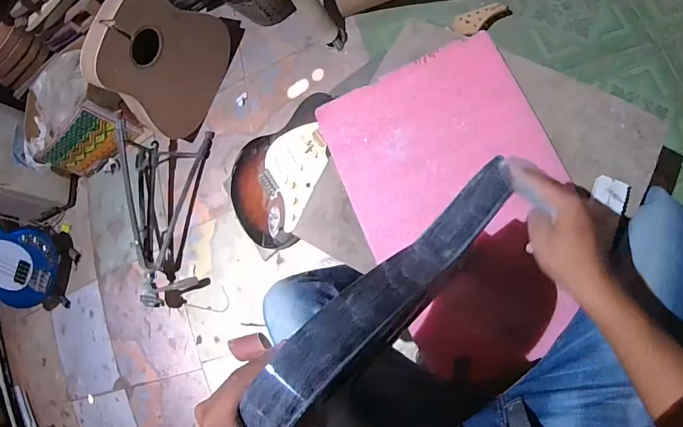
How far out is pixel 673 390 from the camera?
0.302 m

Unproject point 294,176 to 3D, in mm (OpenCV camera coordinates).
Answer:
(-124, -95, 1183)

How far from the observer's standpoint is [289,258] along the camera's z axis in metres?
1.205

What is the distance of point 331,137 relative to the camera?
764 millimetres

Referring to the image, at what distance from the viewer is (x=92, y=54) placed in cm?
94.7

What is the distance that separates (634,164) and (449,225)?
16.26 inches

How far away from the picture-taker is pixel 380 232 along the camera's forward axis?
72.0cm

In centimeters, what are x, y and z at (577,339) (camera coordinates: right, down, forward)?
(29.6, 17.0, 50.7)

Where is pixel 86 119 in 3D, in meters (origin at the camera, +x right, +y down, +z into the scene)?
(-0.834, -0.272, 1.251)

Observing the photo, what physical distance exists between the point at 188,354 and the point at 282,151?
2.221ft

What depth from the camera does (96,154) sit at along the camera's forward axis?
142.1 cm

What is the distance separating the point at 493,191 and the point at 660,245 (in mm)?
275

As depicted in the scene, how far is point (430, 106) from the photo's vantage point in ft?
2.351

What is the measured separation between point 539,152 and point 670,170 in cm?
55.5

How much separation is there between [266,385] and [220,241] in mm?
1065

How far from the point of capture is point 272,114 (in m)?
1.301

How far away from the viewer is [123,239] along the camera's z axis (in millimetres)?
1452
